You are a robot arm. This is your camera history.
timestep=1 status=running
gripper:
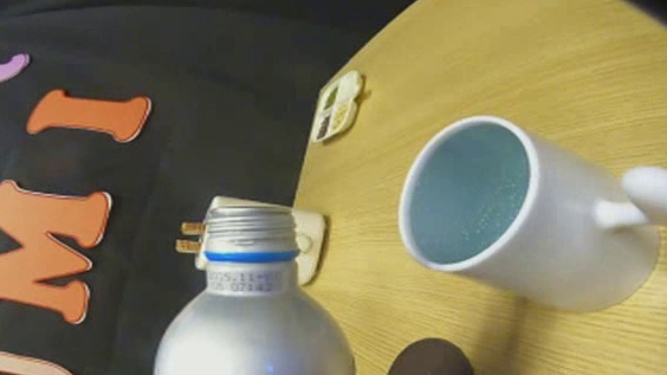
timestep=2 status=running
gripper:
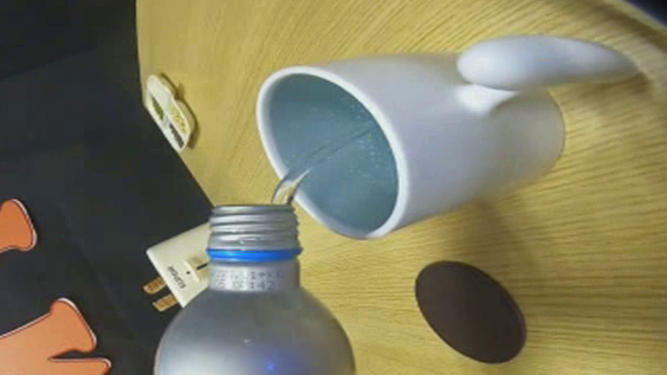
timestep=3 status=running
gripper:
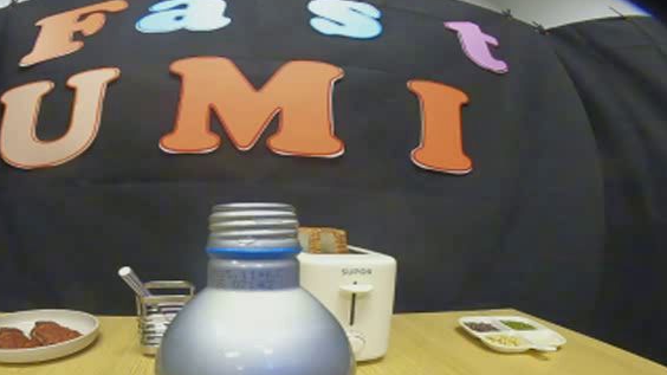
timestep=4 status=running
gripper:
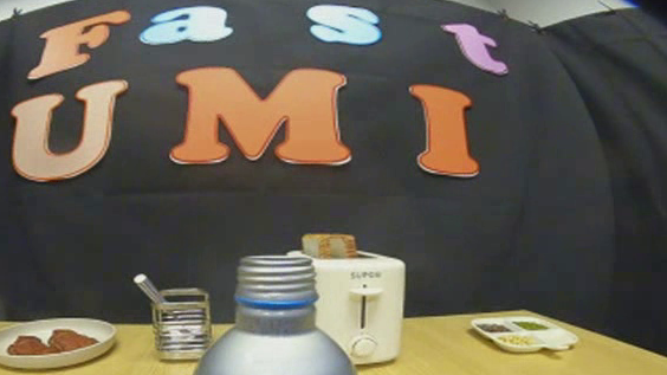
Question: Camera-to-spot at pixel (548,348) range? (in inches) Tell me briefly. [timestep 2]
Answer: Approximately 5.8 in.

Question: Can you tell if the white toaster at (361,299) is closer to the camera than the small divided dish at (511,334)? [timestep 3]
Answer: yes

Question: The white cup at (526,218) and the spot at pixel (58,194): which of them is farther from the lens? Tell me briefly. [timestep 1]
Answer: The spot at pixel (58,194) is further.

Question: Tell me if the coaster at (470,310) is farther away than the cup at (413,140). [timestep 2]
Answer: yes

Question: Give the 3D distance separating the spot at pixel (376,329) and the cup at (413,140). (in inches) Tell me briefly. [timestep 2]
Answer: approx 9.5 in

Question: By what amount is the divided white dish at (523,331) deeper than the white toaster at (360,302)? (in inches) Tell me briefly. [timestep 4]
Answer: Estimated 5.4 in.

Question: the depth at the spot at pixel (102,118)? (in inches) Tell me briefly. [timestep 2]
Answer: 24.5 in.

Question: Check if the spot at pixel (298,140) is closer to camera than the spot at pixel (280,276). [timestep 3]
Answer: no

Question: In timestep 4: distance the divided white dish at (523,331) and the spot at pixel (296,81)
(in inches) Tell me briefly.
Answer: 24.6 in

